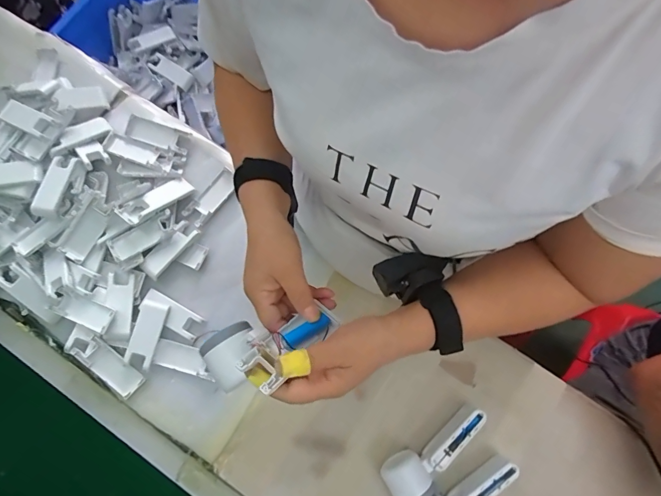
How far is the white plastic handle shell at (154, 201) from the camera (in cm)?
62.1
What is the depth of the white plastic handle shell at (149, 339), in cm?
59.4
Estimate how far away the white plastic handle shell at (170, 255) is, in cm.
62.5
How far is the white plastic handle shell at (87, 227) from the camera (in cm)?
59.2
